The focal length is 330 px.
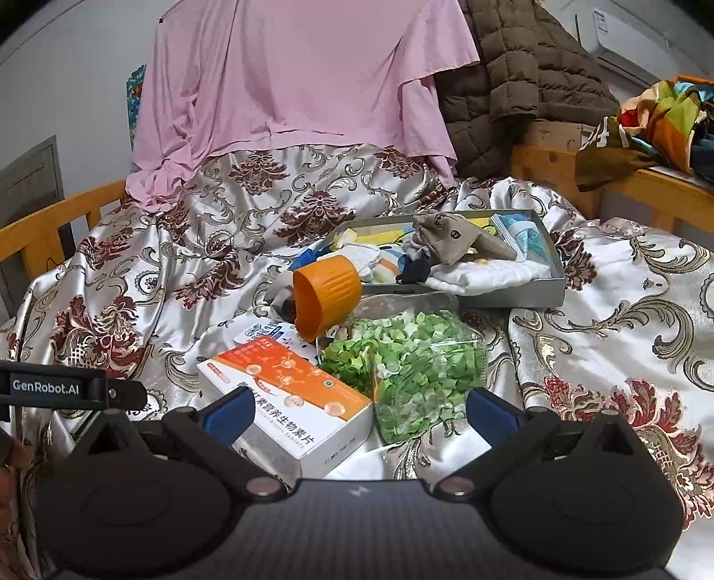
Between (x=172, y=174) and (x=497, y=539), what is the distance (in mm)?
1067

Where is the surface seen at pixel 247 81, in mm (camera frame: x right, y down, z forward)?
(-405, -813, 926)

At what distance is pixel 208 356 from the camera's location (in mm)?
326

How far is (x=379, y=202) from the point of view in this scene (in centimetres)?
70.1

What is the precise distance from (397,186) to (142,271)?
1.868 ft

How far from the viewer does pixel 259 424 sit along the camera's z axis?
8.03 inches

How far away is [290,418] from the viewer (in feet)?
0.697

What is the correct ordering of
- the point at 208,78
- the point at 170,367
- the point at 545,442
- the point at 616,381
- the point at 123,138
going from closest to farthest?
the point at 545,442 → the point at 616,381 → the point at 170,367 → the point at 208,78 → the point at 123,138

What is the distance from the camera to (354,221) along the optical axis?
0.616 metres

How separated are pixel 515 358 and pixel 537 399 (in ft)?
0.190

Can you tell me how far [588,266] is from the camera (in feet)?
1.138

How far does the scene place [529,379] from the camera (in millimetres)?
251

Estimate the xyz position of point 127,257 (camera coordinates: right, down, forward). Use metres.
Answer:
(-0.404, -0.090, 0.464)

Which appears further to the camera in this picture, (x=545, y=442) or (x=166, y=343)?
(x=166, y=343)

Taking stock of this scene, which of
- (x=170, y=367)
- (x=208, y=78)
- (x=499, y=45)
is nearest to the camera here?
(x=170, y=367)

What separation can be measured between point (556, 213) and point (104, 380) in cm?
61.2

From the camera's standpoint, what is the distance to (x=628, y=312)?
274 mm

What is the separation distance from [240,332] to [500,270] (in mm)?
290

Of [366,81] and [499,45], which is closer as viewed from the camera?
[499,45]

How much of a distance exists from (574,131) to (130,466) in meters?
0.814

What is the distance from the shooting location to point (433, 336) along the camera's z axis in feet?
0.897

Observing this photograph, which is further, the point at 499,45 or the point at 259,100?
the point at 259,100

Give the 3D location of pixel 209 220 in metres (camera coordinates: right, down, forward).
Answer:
(-0.310, -0.182, 0.609)
